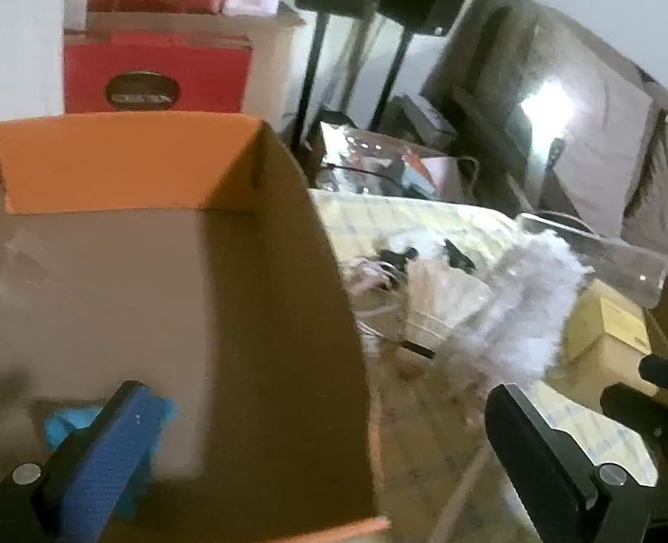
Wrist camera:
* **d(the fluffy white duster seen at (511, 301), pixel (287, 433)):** 190 millimetres
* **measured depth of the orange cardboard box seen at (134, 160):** 303 millimetres
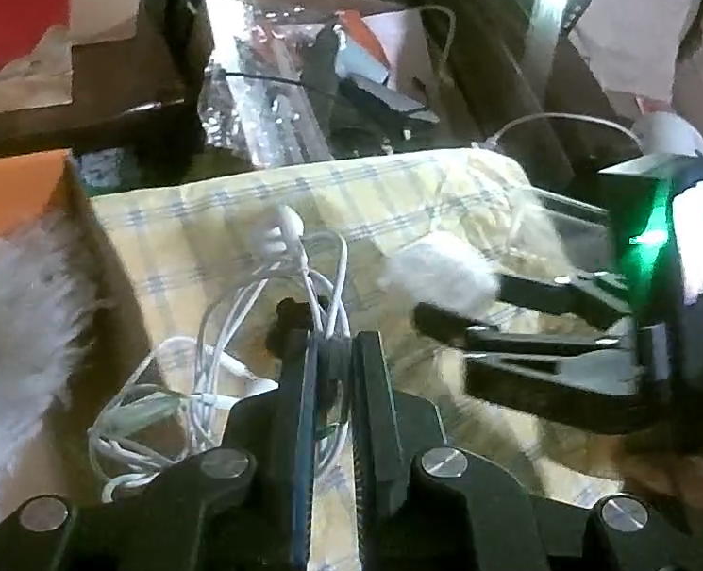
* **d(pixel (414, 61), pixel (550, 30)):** 229 millimetres
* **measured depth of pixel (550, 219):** 469 millimetres
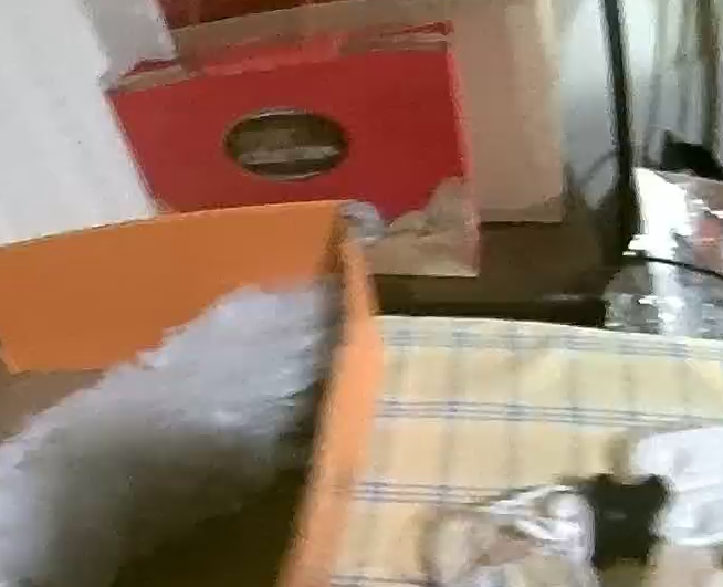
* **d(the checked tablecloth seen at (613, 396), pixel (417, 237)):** 370 millimetres
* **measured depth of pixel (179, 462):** 245 millimetres
